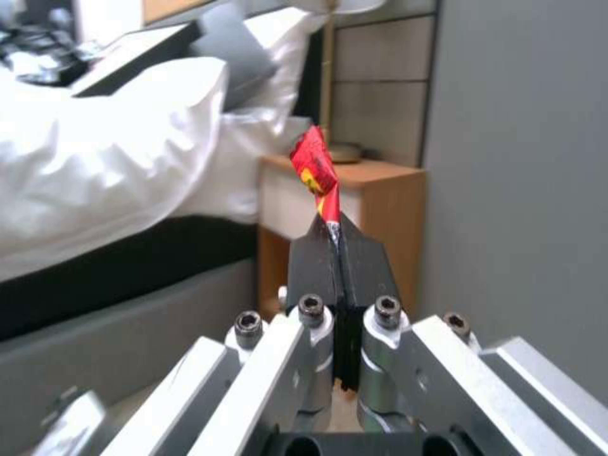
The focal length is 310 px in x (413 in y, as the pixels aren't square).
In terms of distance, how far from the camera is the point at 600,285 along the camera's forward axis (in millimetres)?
652

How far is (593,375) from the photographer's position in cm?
68.2

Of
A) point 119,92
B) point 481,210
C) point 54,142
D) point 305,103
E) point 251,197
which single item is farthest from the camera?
point 305,103

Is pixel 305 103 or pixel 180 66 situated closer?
pixel 180 66

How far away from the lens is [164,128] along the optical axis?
0.685m

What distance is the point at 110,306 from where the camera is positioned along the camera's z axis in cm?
73.0

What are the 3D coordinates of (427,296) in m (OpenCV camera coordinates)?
(0.381, 0.154, 0.938)

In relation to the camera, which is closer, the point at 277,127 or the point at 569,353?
the point at 569,353

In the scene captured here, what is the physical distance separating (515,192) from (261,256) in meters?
0.711

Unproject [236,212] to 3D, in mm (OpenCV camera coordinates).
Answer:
(-197, -36, 909)

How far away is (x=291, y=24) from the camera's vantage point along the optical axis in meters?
1.006

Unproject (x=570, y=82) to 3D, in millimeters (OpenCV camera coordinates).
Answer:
(568, -234, 642)

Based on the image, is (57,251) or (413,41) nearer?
(57,251)

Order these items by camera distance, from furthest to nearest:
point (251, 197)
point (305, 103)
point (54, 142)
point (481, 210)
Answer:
1. point (305, 103)
2. point (251, 197)
3. point (481, 210)
4. point (54, 142)

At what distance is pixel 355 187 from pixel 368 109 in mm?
386

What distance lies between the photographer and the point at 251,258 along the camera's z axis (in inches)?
39.75

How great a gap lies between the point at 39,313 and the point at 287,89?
2.563ft

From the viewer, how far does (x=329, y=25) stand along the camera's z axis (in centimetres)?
88.5

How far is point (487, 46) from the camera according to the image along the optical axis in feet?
2.425

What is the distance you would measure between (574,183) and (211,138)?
2.688 feet

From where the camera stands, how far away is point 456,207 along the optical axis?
2.765 feet

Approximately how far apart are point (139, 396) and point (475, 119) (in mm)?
1002

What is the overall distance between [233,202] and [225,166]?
82mm
